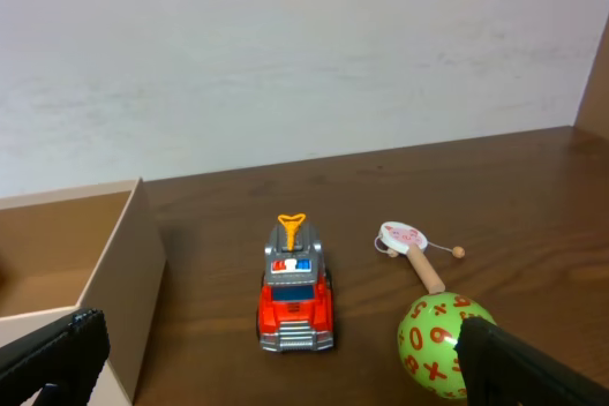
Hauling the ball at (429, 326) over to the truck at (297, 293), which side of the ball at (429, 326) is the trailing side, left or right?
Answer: right
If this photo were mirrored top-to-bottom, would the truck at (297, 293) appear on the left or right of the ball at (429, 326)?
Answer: left
